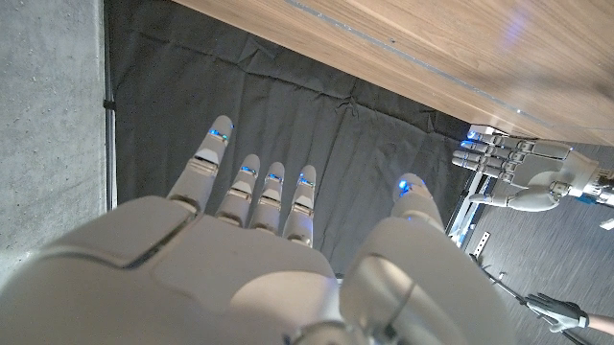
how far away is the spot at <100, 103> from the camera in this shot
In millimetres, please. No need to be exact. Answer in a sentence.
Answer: Measured from the camera, the spot at <100, 103> is 649 mm away.
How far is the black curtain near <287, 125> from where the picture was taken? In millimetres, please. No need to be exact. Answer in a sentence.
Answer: From the lens, the black curtain near <287, 125> is about 806 mm away.
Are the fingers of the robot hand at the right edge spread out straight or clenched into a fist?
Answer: Extended, not clenched
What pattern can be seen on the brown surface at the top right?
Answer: It has a streaky wood-grain pattern.
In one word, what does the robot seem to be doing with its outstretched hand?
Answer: Reaching
